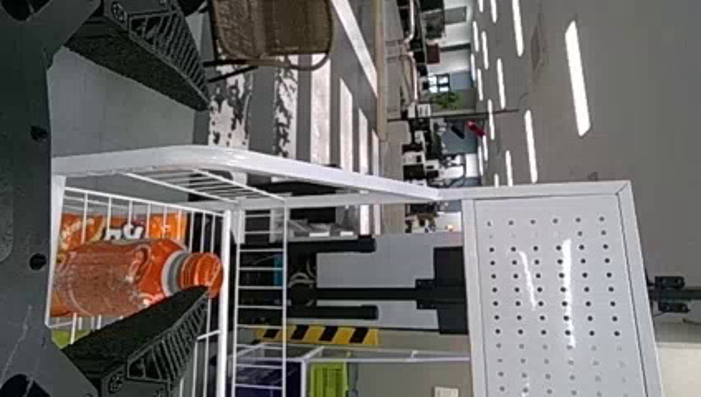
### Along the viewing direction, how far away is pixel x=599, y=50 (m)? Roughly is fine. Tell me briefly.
3.4 m.

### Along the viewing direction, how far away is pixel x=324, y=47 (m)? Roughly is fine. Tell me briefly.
1.7 m.

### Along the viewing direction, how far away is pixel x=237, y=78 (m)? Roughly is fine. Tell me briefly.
2.2 m.

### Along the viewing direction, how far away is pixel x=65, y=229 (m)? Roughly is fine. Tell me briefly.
0.5 m.

